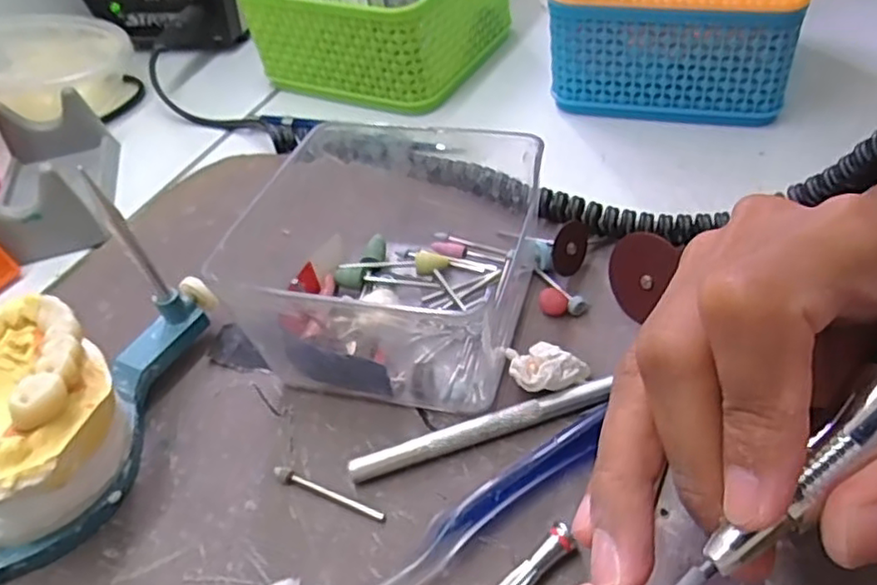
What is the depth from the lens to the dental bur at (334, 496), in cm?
21.7
